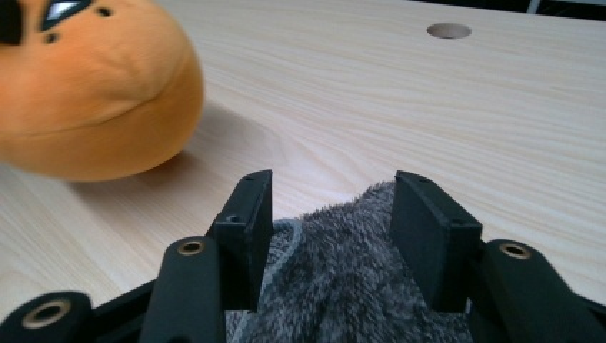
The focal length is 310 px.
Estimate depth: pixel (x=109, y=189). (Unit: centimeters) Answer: Pixel (x=109, y=189) sits 23.2 cm from the camera.
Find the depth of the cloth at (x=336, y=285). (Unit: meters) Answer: The cloth at (x=336, y=285) lies at roughly 0.131 m from the camera.
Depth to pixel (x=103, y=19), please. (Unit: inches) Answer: The range from the camera to pixel (x=103, y=19) is 6.6 in.
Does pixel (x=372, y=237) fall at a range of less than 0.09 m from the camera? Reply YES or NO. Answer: NO
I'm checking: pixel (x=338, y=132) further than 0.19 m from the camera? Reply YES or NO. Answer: YES
